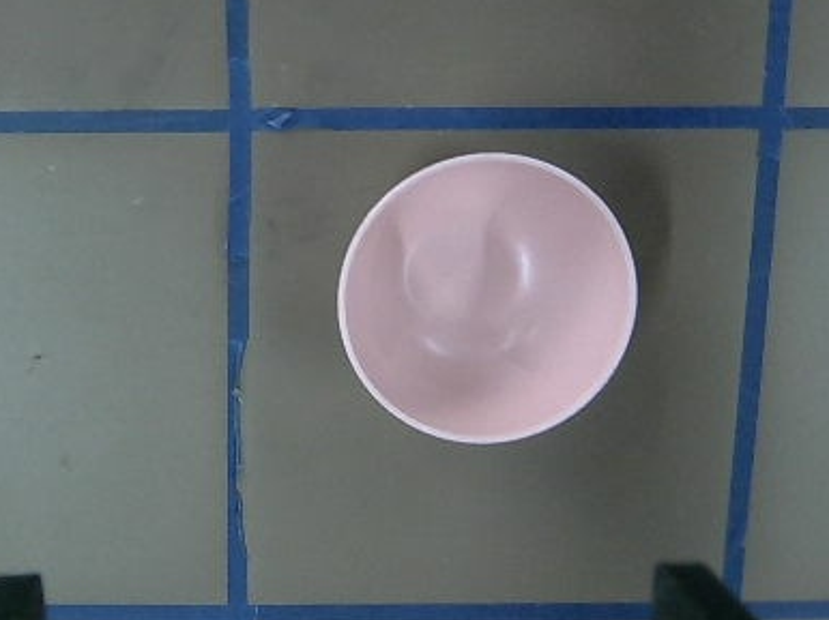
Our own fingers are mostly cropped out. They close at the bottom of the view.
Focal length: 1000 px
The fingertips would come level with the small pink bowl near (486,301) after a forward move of 0.289 m.
